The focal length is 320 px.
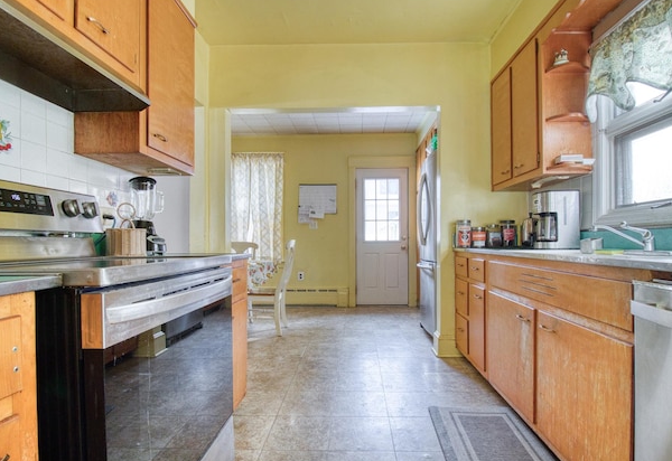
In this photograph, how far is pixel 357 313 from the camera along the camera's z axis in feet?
13.5

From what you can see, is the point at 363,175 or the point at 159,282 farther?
the point at 363,175

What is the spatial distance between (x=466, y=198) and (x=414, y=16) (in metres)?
1.40

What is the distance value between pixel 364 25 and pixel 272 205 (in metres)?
2.73

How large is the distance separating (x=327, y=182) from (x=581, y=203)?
318 centimetres

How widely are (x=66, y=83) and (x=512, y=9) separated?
8.67 ft

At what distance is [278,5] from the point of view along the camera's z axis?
221cm

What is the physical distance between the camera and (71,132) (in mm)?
1422

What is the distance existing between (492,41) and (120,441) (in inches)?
127

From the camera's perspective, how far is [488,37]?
8.41ft

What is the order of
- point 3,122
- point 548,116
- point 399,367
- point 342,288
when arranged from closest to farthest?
point 3,122
point 548,116
point 399,367
point 342,288

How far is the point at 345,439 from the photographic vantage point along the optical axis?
151 centimetres

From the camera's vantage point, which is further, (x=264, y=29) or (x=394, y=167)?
(x=394, y=167)

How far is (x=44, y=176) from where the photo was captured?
127cm

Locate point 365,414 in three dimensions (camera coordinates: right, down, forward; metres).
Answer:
(0.16, 1.00, 1.72)

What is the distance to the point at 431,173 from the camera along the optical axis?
292cm

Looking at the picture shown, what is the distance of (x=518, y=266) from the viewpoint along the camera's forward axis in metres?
1.63

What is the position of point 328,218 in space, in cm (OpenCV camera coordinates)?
(-10, -17, 466)

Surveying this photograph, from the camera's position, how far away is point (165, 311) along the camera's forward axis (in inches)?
34.4

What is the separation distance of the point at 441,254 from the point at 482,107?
1.24 meters

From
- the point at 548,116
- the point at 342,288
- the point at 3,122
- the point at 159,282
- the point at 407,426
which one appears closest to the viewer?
the point at 159,282

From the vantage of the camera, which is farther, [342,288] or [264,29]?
[342,288]

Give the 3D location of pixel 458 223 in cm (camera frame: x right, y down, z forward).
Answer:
(97, -6, 255)
